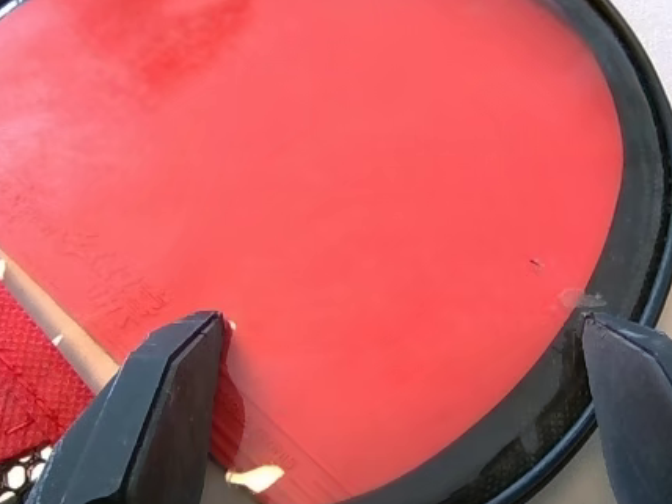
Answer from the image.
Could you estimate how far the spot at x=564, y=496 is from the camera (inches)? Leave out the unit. 4.4
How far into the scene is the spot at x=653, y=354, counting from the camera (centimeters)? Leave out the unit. 9.0
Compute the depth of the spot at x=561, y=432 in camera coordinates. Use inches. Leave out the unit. 4.3
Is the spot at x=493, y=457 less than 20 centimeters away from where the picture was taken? Yes
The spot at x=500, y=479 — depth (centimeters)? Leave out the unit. 10.6
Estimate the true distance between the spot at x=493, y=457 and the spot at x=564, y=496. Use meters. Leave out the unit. 0.018
